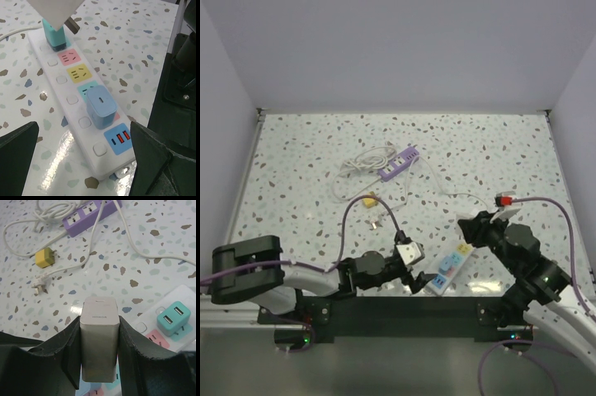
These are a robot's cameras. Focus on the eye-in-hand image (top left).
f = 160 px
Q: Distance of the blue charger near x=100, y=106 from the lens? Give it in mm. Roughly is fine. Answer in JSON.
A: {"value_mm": 188}
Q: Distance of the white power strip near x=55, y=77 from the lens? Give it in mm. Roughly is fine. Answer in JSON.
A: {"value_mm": 258}
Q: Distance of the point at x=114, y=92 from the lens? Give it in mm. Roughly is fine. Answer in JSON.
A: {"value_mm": 288}
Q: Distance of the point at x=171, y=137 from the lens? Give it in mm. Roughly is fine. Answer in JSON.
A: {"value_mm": 247}
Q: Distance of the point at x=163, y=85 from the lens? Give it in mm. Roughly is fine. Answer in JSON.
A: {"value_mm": 303}
